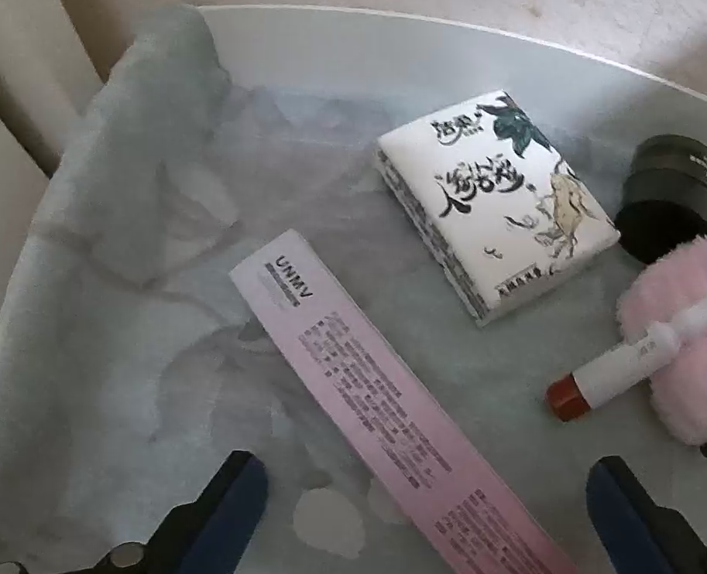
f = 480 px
The camera sees the long pink box @ x=349, y=371 at a depth of 13.0 cm.
The camera sees the point at x=271, y=407 at a depth of 13.3 cm.
The camera sees the point at x=487, y=527 at a depth of 11.0 cm.
The camera sees the point at x=134, y=410 at a depth of 13.3 cm.
The camera sees the point at x=196, y=321 at a depth of 14.5 cm.
The camera sees the point at x=690, y=372 at a depth of 10.6 cm.
The camera sees the point at x=615, y=329 at a depth of 13.6 cm.
The distance from the point at x=487, y=527 to the long pink box @ x=349, y=371 is 5.7 cm.
